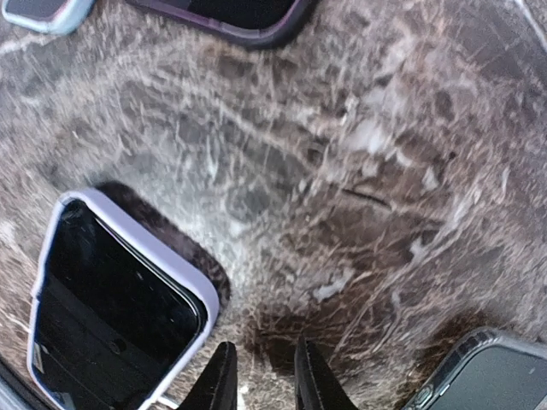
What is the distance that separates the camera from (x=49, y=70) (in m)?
0.101

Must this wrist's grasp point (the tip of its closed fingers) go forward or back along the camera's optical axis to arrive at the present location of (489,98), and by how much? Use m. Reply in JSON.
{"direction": "back", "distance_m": 0.019}

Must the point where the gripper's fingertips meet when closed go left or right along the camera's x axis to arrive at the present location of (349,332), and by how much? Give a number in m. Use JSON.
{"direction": "right", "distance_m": 0.030}

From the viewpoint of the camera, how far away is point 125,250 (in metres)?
0.092

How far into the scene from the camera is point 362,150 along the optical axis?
0.086 meters

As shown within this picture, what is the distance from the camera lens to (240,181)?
0.094m

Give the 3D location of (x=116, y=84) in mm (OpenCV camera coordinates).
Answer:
(-57, -47, 96)

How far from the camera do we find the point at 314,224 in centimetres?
9.2

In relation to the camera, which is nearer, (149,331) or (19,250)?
(149,331)

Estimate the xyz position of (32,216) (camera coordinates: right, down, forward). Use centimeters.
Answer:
(-11.6, 0.5, 11.4)

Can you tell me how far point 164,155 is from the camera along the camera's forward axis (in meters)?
0.097

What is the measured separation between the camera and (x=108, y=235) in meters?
0.092

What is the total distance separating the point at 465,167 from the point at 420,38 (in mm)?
45

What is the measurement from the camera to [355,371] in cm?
9.7

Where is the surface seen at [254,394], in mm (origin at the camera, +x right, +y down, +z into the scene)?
(-5, 80, 106)

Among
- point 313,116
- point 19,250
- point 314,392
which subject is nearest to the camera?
point 314,392

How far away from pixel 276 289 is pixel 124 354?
7.1 centimetres

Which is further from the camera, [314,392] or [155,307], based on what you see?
[155,307]

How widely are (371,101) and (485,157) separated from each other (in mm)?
44

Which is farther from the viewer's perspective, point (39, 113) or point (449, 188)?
point (39, 113)

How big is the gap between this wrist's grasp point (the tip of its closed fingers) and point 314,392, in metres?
0.033

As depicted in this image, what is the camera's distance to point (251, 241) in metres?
0.096

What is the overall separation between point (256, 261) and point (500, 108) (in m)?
0.101

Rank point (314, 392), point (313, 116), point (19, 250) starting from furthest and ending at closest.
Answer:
1. point (19, 250)
2. point (313, 116)
3. point (314, 392)

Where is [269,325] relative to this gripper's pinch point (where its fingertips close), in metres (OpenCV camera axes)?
(0.001, -0.009, 0.006)

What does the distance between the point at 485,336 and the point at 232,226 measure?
0.102 metres

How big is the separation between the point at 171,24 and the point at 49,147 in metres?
0.077
